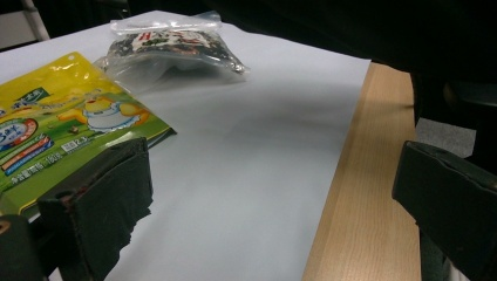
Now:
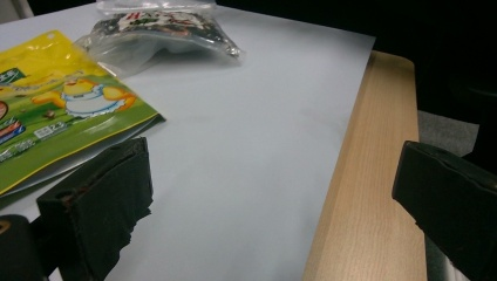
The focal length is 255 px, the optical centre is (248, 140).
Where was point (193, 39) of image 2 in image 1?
[201, 57]
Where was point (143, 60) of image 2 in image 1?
[155, 78]
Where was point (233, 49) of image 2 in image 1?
[238, 66]
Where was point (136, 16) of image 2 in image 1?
[148, 37]
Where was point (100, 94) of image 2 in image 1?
[117, 110]
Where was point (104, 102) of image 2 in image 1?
[122, 118]
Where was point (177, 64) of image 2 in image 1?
[186, 81]
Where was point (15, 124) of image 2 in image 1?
[45, 139]
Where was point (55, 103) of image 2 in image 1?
[78, 120]
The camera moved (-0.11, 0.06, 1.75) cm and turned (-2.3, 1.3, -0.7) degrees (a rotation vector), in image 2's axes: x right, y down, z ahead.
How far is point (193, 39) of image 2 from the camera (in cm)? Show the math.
In image 1: (201, 57)
Lens distortion: small
With the camera's turn undone = (201, 57) rotated by (2.3, -1.3, 0.7) degrees = (195, 45)
Disparity in y = 45 - 39 = 6 px, too small to triangulate
Depth: about 28.8 cm
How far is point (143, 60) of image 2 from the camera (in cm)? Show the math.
In image 1: (155, 78)
Lens distortion: small
With the camera's turn undone = (155, 78) rotated by (2.3, -1.3, 0.7) degrees = (148, 65)
Disparity in x = 148 - 143 = 5 px, too small to triangulate
Depth: about 28.4 cm
